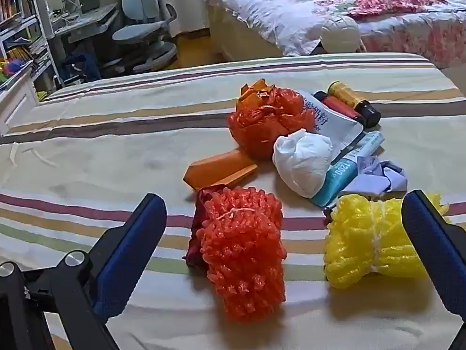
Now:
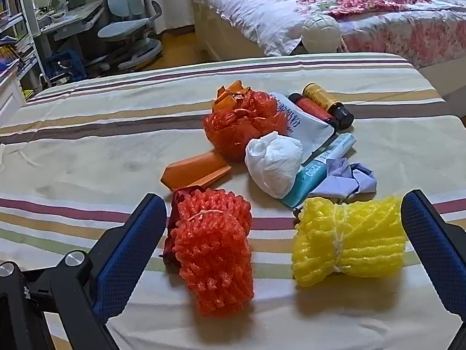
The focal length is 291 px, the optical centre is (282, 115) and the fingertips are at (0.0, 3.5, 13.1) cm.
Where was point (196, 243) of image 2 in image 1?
[227, 243]
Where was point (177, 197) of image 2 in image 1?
[202, 196]
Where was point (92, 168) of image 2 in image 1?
[110, 167]
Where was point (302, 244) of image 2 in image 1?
[338, 243]
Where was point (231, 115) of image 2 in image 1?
[257, 112]
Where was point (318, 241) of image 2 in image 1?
[356, 240]
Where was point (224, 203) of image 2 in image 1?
[255, 201]
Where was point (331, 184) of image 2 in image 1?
[363, 182]
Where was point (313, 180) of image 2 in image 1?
[343, 178]
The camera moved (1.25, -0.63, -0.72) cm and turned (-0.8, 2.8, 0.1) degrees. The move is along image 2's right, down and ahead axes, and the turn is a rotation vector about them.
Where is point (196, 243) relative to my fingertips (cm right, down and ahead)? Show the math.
Same point in image 1: (227, 243)
Lens distortion: too large to triangulate
Depth by eye ~ 14.1 cm
Right of the camera ~ -4.6 cm
Down from the camera ~ 6.9 cm
From the fingertips = (right, down, depth) - fingertips = (-4.6, 6.9, 14.1) - (0.0, 3.5, 13.1) = (-4.6, 3.4, 1.0) cm
Would closing now pinch that exact spot? no
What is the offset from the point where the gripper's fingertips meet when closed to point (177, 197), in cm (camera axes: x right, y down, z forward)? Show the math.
Same point in image 1: (202, 196)
Lens distortion: too large to triangulate
Depth by eye ~ 21.0 cm
Right of the camera ~ -8.2 cm
Down from the camera ~ 6.4 cm
From the fingertips = (right, down, depth) - fingertips = (-8.2, 6.4, 21.0) - (0.0, 3.5, 13.1) = (-8.2, 2.9, 7.9) cm
Would closing now pinch that exact spot? no
